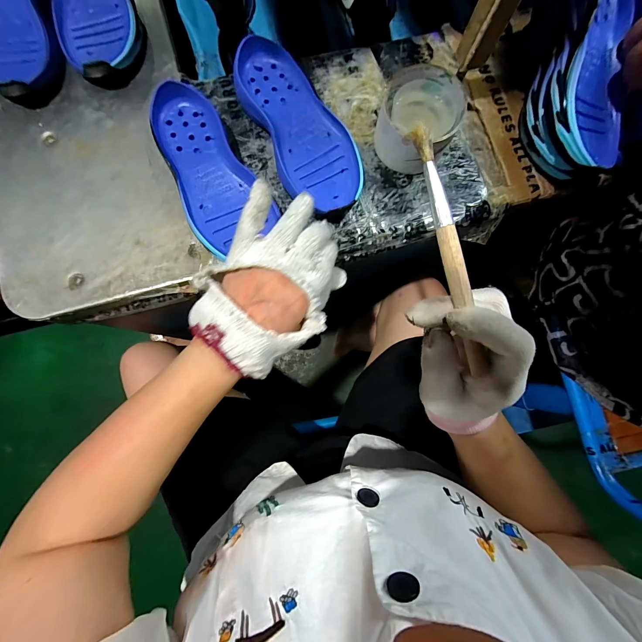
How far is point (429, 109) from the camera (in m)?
0.299
